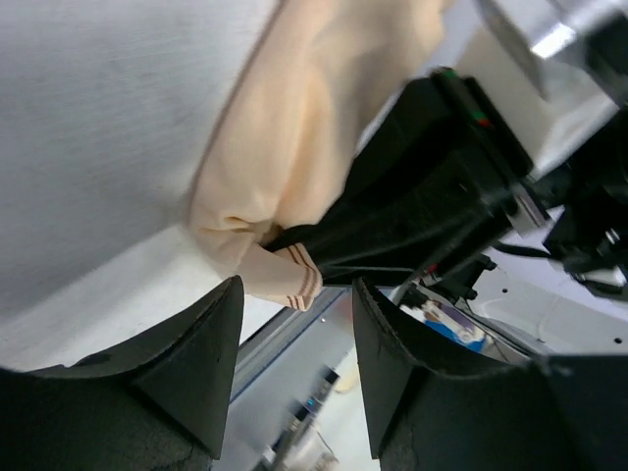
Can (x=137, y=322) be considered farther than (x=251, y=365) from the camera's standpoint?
No

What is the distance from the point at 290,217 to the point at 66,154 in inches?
3.89

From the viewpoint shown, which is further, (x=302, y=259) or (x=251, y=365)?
(x=251, y=365)

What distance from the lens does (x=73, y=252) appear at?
125mm

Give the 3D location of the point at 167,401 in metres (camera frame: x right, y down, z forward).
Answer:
(-0.027, 0.030, 0.072)

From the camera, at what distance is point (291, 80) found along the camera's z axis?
147mm

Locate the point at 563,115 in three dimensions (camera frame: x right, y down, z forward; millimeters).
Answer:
(82, -41, 125)

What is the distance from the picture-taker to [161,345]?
0.270 ft

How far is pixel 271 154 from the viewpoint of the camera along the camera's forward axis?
0.519 ft

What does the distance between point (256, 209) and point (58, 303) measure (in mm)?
81

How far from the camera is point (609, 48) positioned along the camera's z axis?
10.1 cm

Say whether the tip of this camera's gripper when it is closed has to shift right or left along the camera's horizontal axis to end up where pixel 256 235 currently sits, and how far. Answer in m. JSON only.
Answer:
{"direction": "left", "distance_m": 0.021}

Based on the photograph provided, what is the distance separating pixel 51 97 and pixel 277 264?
10.3cm

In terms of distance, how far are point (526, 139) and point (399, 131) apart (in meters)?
0.048

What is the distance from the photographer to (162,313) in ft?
0.622

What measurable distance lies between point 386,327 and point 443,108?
0.318ft

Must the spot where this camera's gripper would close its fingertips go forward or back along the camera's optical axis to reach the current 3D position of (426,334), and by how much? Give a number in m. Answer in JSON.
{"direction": "back", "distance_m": 0.058}

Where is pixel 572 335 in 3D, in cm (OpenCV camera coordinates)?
(28.1, 10.2, 41.1)

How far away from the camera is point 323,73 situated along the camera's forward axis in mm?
155

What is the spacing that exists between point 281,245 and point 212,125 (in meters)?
0.069

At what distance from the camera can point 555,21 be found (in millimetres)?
100

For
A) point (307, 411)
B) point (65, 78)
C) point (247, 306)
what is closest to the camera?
point (65, 78)

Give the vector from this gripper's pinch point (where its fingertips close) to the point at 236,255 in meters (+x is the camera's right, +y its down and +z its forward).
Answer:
(-0.028, -0.010, 0.023)

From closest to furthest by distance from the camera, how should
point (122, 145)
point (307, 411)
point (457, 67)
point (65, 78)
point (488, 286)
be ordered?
point (65, 78) → point (122, 145) → point (457, 67) → point (488, 286) → point (307, 411)

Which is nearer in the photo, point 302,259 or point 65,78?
point 65,78

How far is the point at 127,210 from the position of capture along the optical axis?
0.441 ft

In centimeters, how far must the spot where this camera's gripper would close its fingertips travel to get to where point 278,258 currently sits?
2.8
